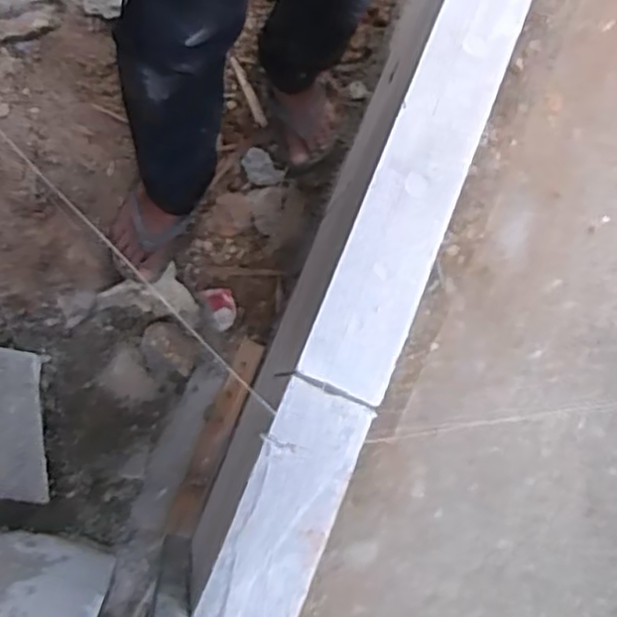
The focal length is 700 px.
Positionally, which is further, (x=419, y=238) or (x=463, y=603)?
(x=463, y=603)

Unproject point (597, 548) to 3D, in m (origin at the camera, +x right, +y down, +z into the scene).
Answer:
(0.794, 0.657, 2.011)

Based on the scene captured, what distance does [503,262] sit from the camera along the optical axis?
2.07 meters

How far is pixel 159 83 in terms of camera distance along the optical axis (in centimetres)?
74.5

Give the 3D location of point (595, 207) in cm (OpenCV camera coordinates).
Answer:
(85.4, -30.5, 211.2)

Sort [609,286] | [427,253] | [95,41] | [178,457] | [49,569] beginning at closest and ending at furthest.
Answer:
[427,253] < [49,569] < [95,41] < [178,457] < [609,286]

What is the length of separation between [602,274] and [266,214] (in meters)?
1.35

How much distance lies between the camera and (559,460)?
204.8 centimetres

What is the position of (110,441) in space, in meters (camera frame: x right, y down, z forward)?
(-0.307, 0.204, 1.073)

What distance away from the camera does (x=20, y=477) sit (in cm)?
91.7

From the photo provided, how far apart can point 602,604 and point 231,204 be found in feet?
5.20

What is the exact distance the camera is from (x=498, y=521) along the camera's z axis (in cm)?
196.1

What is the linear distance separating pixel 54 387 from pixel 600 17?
1.92 metres

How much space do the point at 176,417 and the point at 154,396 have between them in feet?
0.16

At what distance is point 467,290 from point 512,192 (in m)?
0.32

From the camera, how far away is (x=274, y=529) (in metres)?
0.72

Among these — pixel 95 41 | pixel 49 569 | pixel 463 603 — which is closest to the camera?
pixel 49 569

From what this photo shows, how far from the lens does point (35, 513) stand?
1.02 m

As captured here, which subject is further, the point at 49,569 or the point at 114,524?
the point at 114,524

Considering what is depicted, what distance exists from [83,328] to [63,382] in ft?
0.28

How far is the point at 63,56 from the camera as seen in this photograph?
96.3cm

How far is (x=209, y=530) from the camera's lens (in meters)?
1.06

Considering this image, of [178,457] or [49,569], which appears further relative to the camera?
[178,457]
